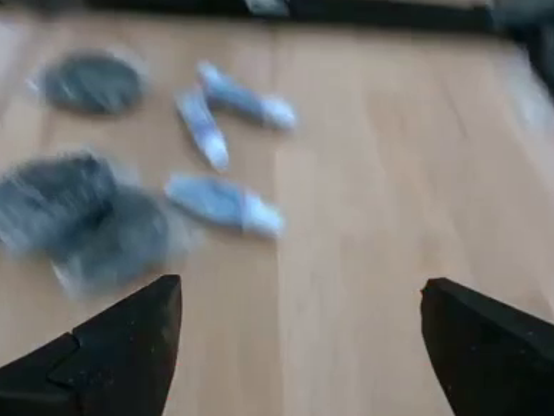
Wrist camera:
Q1. From this vantage point, how far off is the point at (260, 65), in centimeters? Roughly is fine.
A1. about 47cm

Q2. How far from the camera would you say the point at (217, 343) is, in centimeters? Roughly is fine.
A2. about 27cm

Q3. Quick one: depth of the point at (369, 390), in centimeters? Roughly is fine.
A3. about 27cm

Q4. So how far away from us is the point at (109, 9) in this picture, in centimeters? Roughly is fine.
A4. about 50cm

Q5. distance camera the point at (304, 222)
(in centimeters) Roughly is fine.
A5. about 34cm

Q6. Determine the distance from the point at (109, 9) to the point at (479, 319). (in centimeters) Roughly is fine.
A6. about 53cm

